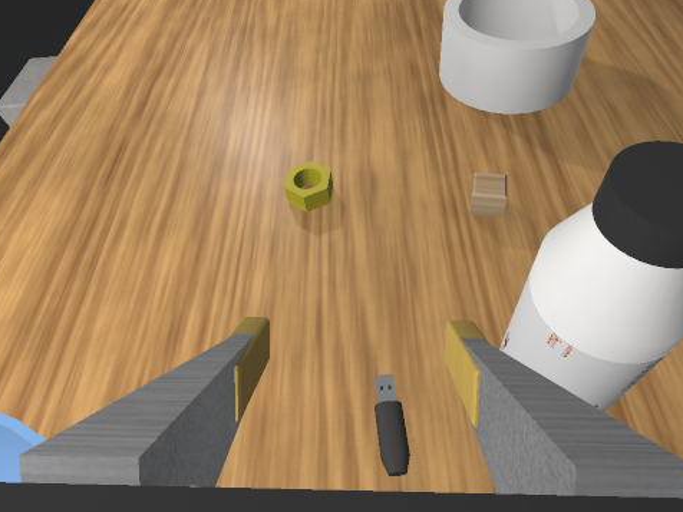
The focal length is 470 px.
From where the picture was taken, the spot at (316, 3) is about 422 millimeters away.
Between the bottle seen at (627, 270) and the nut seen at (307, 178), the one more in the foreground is the bottle.
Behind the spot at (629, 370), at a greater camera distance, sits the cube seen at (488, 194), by 109 millimeters.
